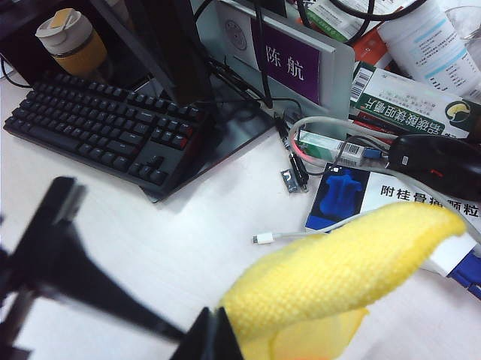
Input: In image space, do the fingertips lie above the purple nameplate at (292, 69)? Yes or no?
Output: no
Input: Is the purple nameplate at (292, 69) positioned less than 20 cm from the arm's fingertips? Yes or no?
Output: no
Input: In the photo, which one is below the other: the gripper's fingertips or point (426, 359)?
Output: point (426, 359)
